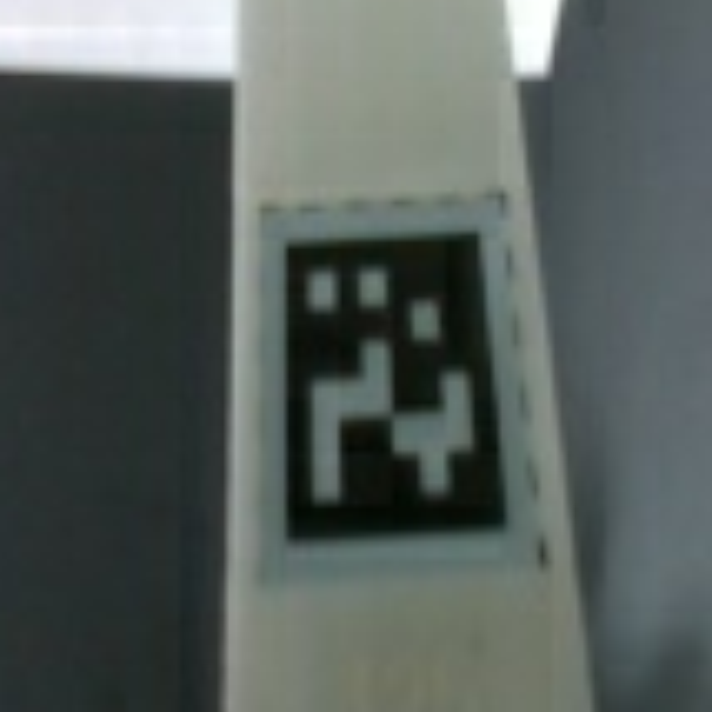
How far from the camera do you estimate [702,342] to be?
0.322 metres

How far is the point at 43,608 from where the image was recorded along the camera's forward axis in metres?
0.351

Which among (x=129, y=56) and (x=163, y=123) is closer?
(x=129, y=56)

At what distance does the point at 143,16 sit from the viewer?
0.701 feet

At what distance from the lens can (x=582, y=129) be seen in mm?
280

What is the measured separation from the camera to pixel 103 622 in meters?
0.357

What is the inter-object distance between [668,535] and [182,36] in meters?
0.219

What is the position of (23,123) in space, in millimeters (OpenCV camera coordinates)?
(-84, -33, 263)

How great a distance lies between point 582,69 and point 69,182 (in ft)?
0.440

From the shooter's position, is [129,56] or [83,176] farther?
[83,176]

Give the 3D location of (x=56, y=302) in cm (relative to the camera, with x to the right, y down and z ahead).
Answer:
(-8.3, -0.8, 29.0)

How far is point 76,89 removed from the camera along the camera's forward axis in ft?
0.852

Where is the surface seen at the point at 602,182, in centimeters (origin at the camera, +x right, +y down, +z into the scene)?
(6.8, -2.7, 28.9)

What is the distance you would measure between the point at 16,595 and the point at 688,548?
0.229 metres

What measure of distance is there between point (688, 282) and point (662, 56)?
5.3cm

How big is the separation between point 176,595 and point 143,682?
3.3 cm

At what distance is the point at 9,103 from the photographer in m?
0.260

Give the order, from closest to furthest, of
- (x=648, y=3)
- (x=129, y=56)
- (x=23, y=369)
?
1. (x=129, y=56)
2. (x=648, y=3)
3. (x=23, y=369)

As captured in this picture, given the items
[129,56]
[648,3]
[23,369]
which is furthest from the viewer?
[23,369]

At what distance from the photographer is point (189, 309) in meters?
0.296

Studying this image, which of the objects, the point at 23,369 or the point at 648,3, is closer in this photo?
the point at 648,3

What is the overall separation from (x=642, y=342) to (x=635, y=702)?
0.403 feet

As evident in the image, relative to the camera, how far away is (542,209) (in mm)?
291
